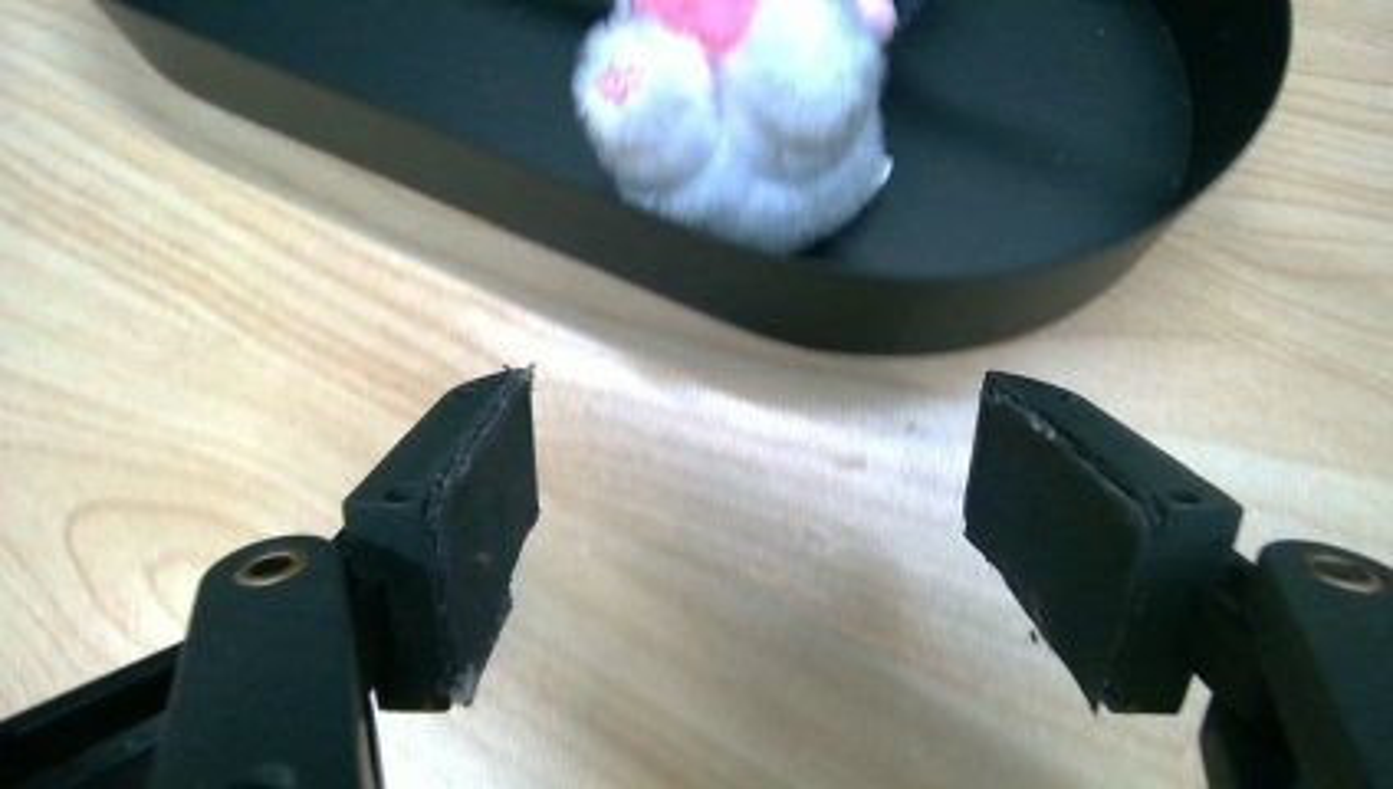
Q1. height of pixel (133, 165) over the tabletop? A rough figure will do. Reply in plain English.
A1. Its height is 0.00 metres.

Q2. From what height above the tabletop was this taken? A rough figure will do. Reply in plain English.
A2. The camera is at 0.13 metres.

